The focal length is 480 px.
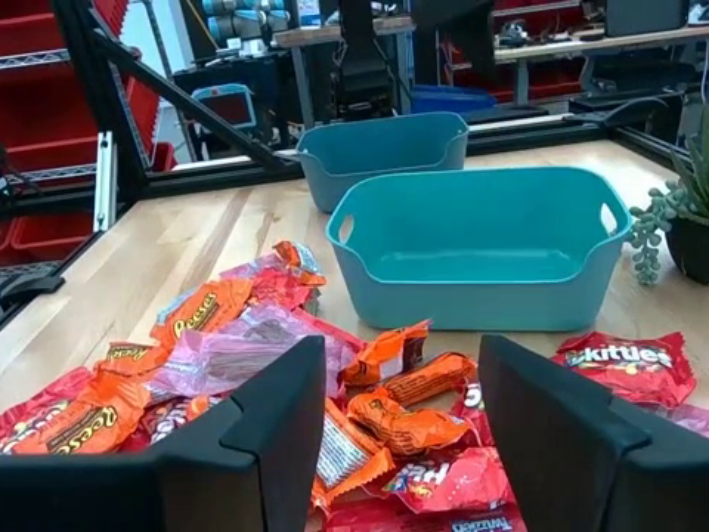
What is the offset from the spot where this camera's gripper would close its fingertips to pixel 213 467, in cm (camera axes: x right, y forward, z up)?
(-2.6, -6.3, 0.0)

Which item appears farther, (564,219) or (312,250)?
(312,250)

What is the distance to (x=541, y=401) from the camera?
0.252 feet

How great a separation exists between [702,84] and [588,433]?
4.37 metres

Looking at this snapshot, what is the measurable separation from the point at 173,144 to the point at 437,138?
1.92 meters

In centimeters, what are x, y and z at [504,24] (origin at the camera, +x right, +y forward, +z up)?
(106.8, 338.6, 171.9)

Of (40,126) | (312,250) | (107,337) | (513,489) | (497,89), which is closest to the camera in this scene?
(513,489)

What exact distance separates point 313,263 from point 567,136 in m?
0.49

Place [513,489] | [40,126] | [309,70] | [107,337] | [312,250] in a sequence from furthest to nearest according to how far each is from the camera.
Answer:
[309,70] → [40,126] → [312,250] → [107,337] → [513,489]

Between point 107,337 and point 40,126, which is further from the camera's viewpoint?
point 40,126

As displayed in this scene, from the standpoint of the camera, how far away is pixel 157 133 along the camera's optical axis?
206.6 centimetres

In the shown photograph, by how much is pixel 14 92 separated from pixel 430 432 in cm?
207.8

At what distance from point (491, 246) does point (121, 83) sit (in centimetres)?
58.4

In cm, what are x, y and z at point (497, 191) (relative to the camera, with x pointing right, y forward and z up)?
(12.5, 41.9, 6.5)

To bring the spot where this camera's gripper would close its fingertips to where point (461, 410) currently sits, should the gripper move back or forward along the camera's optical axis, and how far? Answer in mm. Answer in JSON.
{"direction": "forward", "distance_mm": 162}

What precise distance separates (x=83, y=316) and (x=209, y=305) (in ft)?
0.47

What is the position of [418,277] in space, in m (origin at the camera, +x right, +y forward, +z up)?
(0.057, 0.425, -0.010)

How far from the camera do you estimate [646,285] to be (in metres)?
0.37

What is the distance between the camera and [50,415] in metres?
0.29

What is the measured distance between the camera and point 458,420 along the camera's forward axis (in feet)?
0.83

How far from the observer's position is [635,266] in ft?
1.25

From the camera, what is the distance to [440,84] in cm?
365.6

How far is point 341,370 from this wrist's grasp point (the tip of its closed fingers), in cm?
19.3

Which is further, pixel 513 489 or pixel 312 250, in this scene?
pixel 312 250

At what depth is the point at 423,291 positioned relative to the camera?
0.32m

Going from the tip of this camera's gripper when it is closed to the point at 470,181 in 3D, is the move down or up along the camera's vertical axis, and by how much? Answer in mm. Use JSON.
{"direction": "up", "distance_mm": 94}

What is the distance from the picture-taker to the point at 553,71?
142.50 inches
